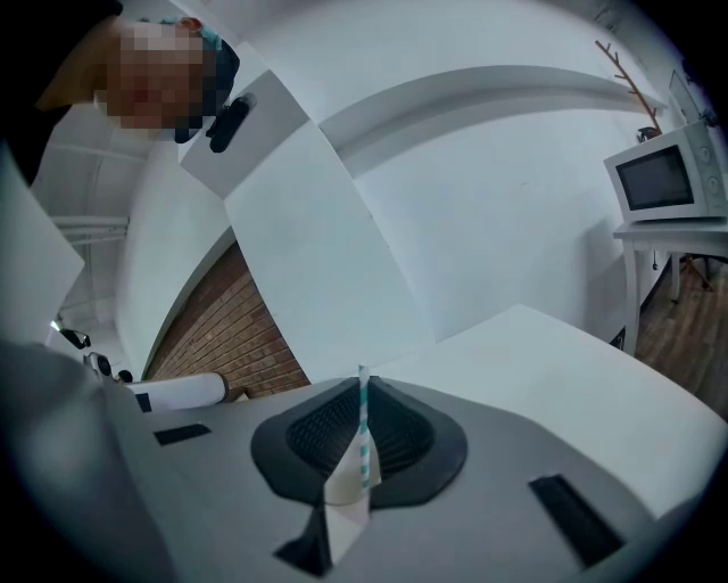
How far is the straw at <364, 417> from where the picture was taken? roughly 97 mm
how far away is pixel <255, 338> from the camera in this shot roughly 745 mm
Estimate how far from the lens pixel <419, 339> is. roughly 404 mm
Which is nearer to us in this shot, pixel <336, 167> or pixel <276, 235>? pixel <336, 167>
